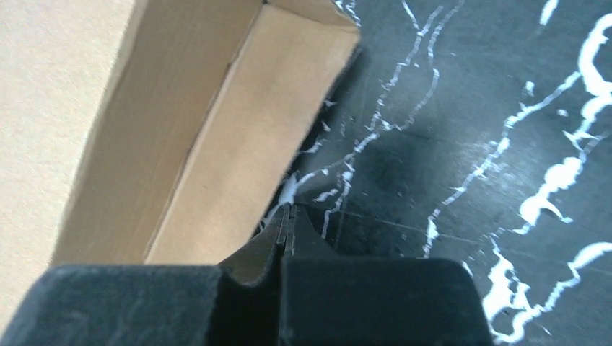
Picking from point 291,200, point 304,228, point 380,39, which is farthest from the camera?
point 291,200

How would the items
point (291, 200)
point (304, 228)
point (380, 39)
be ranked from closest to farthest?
1. point (304, 228)
2. point (380, 39)
3. point (291, 200)

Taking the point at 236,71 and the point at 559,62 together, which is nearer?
the point at 559,62

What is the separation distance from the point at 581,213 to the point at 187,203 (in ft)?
0.578

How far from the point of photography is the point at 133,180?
137mm

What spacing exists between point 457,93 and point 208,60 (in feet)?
0.347

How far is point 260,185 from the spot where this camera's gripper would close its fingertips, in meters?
0.020

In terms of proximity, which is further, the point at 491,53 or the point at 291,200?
the point at 291,200

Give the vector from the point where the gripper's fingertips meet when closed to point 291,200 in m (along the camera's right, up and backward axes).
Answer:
(0.001, 0.005, -0.006)

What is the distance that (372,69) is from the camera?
5.34 inches

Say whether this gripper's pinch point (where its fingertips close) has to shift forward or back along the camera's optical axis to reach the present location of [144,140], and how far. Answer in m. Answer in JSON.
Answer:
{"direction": "back", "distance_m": 0.020}

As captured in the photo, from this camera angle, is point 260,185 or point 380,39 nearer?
point 380,39

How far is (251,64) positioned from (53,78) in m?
0.077

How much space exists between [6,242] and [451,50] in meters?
0.198

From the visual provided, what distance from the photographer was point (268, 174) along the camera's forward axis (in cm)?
15.3

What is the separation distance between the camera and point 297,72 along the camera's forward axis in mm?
142

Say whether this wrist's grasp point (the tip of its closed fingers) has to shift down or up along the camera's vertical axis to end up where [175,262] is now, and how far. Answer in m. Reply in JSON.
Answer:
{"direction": "down", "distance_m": 0.031}

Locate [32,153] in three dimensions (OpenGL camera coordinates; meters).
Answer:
(-0.104, 0.009, -0.118)

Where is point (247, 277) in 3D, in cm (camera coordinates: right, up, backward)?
(-1.3, -2.2, -6.7)

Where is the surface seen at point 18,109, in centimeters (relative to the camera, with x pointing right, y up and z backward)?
(-10.8, 2.5, -11.6)

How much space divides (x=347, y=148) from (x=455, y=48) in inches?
2.34

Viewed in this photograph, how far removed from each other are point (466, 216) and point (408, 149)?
37mm

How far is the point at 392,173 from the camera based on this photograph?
13.8 centimetres

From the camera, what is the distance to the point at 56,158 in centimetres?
11.5

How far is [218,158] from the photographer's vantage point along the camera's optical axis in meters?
0.160

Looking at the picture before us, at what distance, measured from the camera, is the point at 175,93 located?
0.426 feet

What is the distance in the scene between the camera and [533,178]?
121 mm
